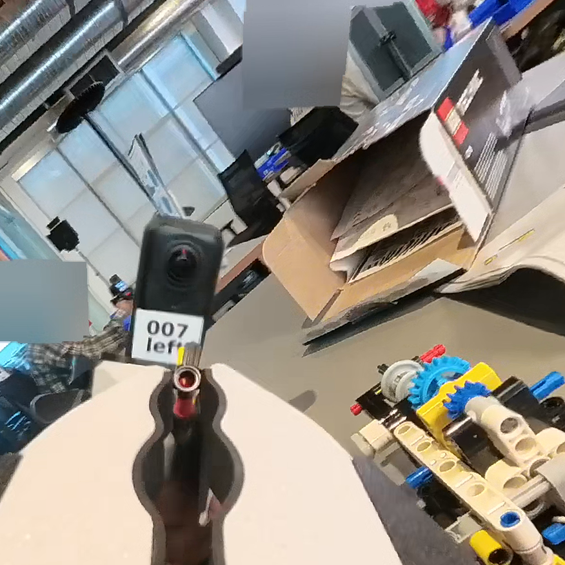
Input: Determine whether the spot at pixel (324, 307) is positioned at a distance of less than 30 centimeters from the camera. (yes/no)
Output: no
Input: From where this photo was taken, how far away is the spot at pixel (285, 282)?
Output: 47.1 centimeters
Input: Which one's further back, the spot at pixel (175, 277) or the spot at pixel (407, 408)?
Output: the spot at pixel (175, 277)
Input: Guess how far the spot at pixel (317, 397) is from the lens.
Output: 35.6 centimeters
